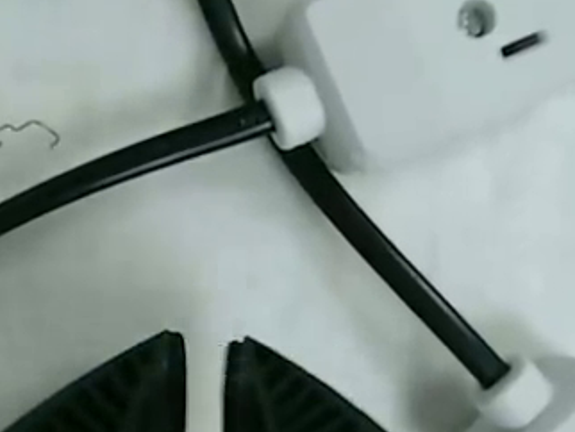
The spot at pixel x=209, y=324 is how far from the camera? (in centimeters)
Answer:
approx. 13.8 centimeters
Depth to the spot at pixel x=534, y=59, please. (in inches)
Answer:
approx. 5.0 inches
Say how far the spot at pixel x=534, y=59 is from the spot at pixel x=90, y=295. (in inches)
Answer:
approx. 3.1 inches
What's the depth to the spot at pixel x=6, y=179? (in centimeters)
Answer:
approx. 13.1 centimeters
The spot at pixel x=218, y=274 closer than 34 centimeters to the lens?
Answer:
yes
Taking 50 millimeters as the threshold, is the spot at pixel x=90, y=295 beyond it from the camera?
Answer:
yes
